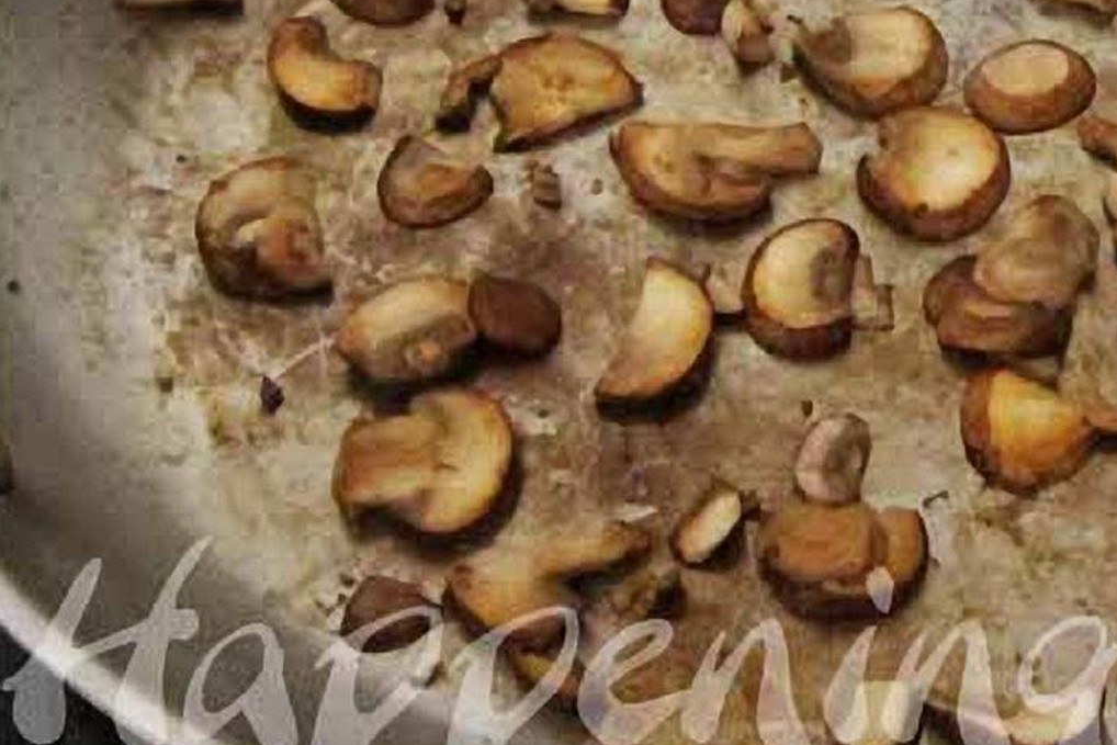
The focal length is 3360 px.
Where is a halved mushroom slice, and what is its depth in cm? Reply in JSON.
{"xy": [711, 166], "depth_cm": 61.3}
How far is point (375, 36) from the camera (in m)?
0.644
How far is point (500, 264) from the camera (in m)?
0.608
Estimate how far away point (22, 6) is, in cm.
63.1
